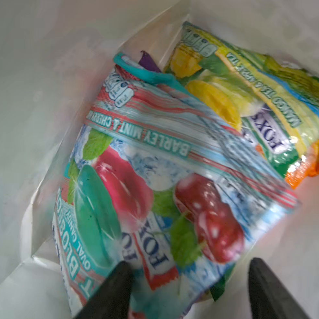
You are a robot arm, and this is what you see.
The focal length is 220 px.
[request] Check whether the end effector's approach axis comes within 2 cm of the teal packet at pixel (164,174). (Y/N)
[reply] N
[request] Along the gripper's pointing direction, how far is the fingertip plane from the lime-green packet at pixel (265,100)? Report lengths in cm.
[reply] 6.1 cm
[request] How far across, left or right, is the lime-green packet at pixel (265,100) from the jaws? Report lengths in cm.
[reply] 4.6 cm to the right
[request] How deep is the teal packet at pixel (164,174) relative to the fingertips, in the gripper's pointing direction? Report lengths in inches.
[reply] 0.8 in
